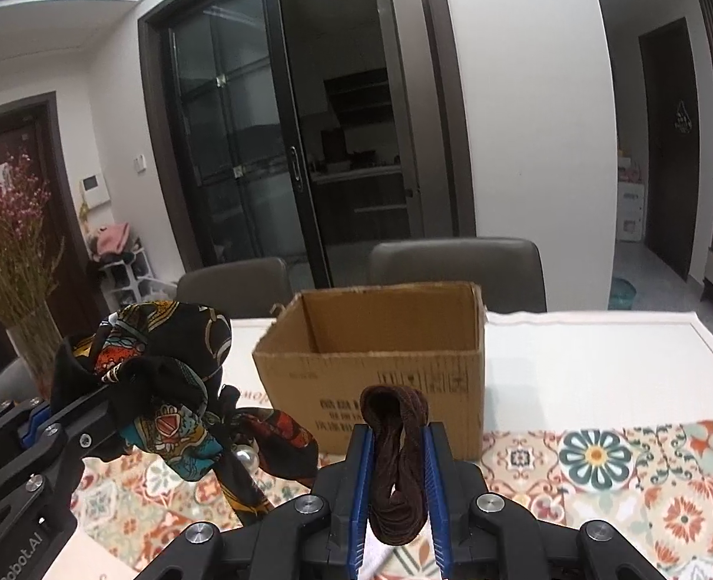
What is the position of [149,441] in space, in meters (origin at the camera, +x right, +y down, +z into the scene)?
(-0.083, 0.055, 0.117)

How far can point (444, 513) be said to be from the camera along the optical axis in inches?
2.64

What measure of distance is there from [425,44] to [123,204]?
185.8 centimetres

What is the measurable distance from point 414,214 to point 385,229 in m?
1.80

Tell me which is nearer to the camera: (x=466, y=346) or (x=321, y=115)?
(x=466, y=346)

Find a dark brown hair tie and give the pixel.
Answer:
[395, 452]

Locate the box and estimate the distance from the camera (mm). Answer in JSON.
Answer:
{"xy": [377, 372], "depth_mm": 318}

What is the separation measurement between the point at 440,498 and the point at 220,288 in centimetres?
88.3

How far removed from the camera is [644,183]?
8.238 ft

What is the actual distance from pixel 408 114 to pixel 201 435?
5.275 ft

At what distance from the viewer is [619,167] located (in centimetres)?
269.5

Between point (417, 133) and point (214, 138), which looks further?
point (214, 138)

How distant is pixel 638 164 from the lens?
2525 mm

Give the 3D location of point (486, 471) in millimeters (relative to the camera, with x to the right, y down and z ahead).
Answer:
(135, 190, 330)

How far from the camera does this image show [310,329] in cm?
49.1

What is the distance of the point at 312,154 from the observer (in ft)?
12.04

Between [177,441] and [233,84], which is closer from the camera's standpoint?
[177,441]

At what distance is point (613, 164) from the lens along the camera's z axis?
3.496 feet

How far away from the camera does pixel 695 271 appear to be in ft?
5.79
